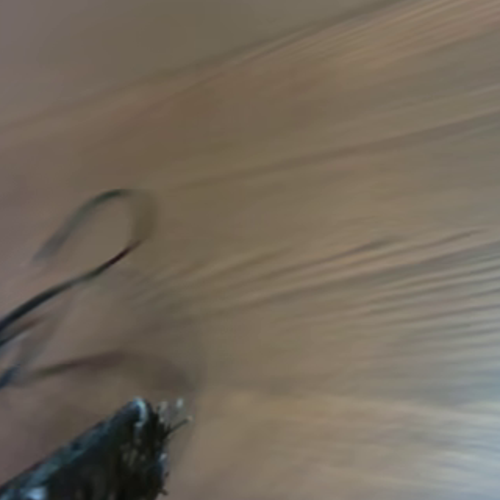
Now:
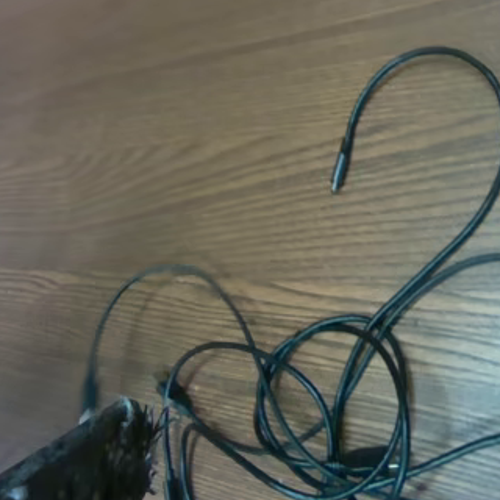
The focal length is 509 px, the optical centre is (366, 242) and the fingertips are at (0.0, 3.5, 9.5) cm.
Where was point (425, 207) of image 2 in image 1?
[419, 320]
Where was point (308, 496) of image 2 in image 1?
out of view
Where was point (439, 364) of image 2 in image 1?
[442, 476]
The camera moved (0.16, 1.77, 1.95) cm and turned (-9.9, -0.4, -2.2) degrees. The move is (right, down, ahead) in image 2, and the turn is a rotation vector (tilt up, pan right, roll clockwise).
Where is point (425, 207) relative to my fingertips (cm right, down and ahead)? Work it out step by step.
In image 1: (419, 320)
Lens distortion: small
Without the rotation = (419, 320) rotated by (9.9, 0.4, 2.2) degrees = (421, 234)
Parallax in y = 234 - 207 = 27 px
Pixels from centre = 234 - 242 = -8 px
Depth = (focal length · move down - pixels from centre · move ahead) / parallax = (509 · 1.77 - (-8) · 1.95) / 27 = (900.93 - (-15.6)) / 27 = 916.53 / 27 = 33.9 cm
Right of the camera = (x - centre x) · depth / focal length = (425 - 366) · 33.9 / 509 = 3.9 cm
Down from the camera = (y - centre y) · depth / focal length = (207 - 242) · 33.9 / 509 = -2.3 cm
From the fingertips = (right, down, depth) - fingertips = (3.9, -2.3, 33.9) - (0.0, 3.5, 9.5) = (3.9, -5.8, 24.4) cm
Between the fingers? no
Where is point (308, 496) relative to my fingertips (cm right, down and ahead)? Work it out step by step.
In image 1: out of view, so can't triangulate
Depth by eye ≈ 31.5 cm
Right of the camera = (x - centre x) · depth / focal length = (308 - 366) · 31.5 / 509 = -3.6 cm
Down from the camera = (y - centre y) · depth / focal length = (496 - 242) · 31.5 / 509 = 15.7 cm
From the fingertips = (right, down, depth) - fingertips = (-3.6, 15.7, 31.5) - (0.0, 3.5, 9.5) = (-3.6, 12.2, 22.0) cm
Between the fingers? no
